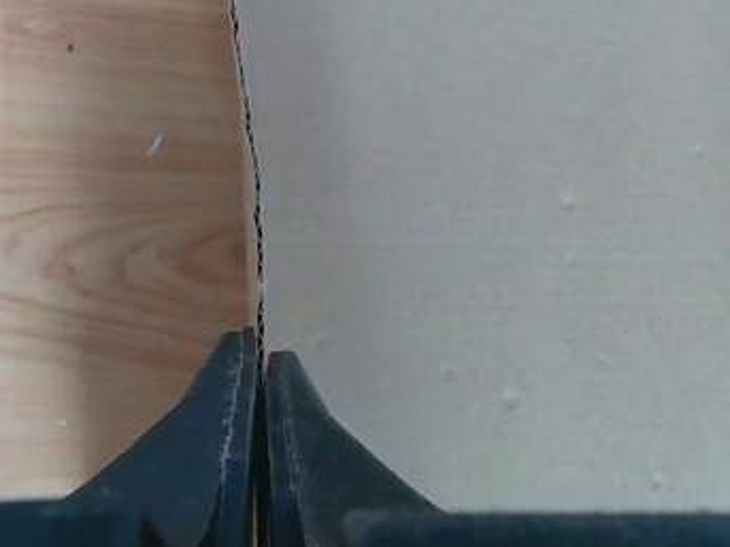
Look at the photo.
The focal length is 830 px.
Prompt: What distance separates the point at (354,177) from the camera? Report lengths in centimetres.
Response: 24.7 centimetres, roughly.

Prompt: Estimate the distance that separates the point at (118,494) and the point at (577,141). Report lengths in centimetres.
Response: That's roughly 23.1 centimetres.

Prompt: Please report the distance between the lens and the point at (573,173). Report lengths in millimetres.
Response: Somewhere near 278 millimetres.

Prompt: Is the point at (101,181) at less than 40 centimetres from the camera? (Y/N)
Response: Y

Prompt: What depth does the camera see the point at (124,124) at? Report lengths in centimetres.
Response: Roughly 24.1 centimetres.

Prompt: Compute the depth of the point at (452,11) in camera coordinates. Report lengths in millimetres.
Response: I'd say 266 millimetres.

